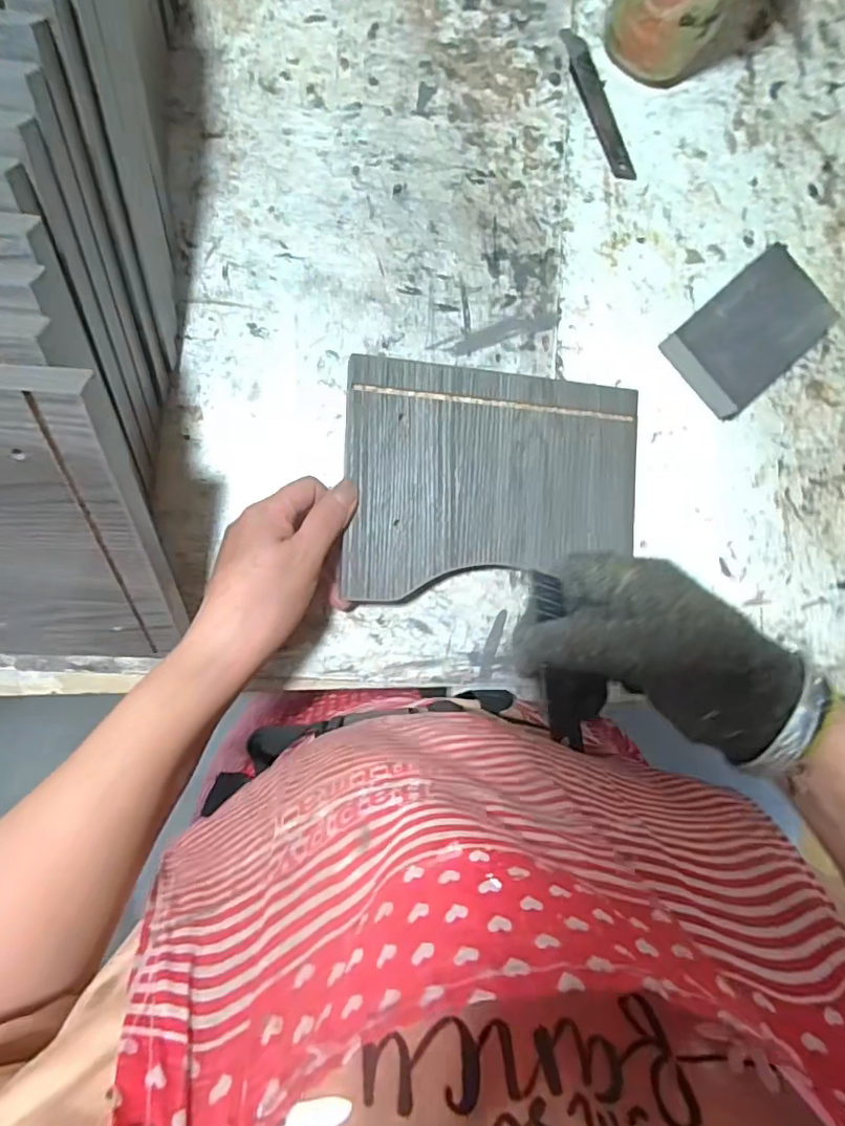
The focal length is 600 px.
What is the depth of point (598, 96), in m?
0.41
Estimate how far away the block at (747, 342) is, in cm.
41.0
